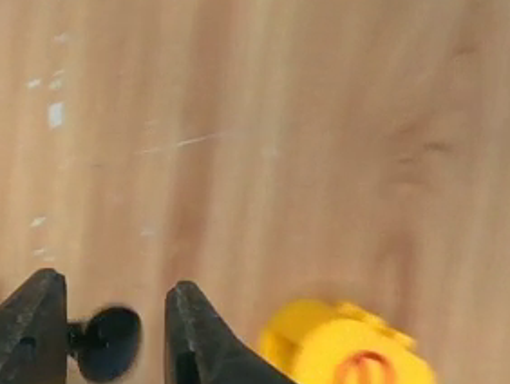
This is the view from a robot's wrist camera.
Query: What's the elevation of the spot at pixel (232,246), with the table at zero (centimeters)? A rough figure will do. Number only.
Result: 0
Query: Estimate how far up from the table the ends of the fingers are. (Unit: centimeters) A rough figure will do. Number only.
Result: 13
